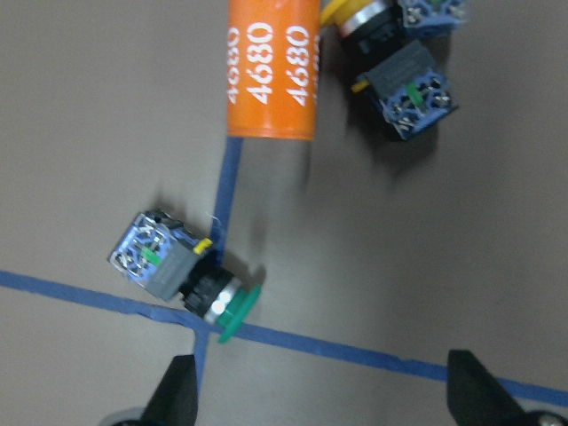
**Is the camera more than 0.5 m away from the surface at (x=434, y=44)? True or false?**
False.

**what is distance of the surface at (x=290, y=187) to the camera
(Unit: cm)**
24.4 cm.

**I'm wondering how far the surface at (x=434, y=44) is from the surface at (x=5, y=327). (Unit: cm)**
31.2 cm.

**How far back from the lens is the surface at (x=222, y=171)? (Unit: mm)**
244 mm.

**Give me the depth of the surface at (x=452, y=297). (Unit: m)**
0.249 m.

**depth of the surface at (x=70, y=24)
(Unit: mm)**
236 mm.

